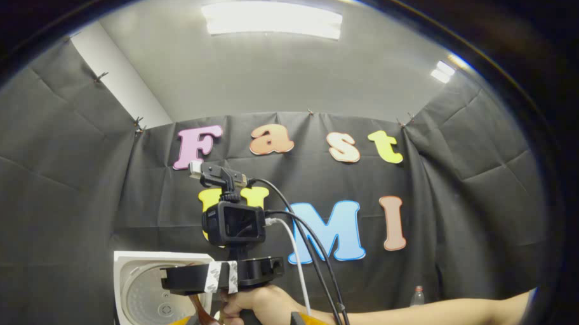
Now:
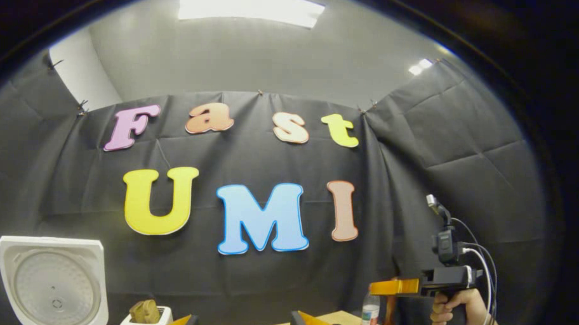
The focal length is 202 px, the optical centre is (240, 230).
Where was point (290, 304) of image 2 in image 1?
[350, 307]
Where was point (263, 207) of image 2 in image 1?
[326, 222]
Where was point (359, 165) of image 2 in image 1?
[404, 179]
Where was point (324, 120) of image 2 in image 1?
[370, 137]
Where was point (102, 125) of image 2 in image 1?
[166, 144]
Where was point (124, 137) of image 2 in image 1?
[192, 157]
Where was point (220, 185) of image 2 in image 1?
[288, 203]
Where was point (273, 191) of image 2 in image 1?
[334, 207]
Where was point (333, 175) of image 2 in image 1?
[384, 190]
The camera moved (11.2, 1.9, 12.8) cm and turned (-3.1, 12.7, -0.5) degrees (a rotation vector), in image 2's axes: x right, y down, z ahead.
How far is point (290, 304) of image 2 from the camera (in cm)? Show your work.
Same point in image 1: (350, 307)
Lens distortion: too large to triangulate
Estimated depth ≈ 83.3 cm
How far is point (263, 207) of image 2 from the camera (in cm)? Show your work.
Same point in image 1: (326, 222)
Lens distortion: too large to triangulate
Estimated depth ≈ 87.1 cm
